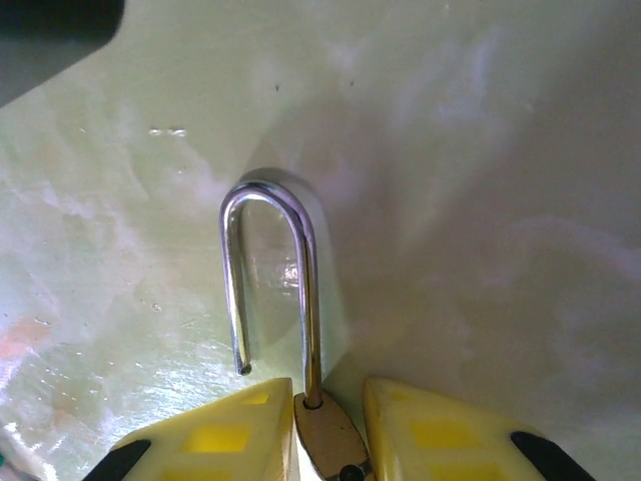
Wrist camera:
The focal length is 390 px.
* **camera depth of the padlock seen at <329, 441>:** 8.8 cm.
* **camera depth of pixel <201, 165>:** 8.7 cm.
* **camera depth of pixel <138, 81>:** 8.5 cm.
* **camera depth of pixel <16, 415>:** 21.4 cm.
* **camera depth of pixel <613, 450>:** 7.3 cm.
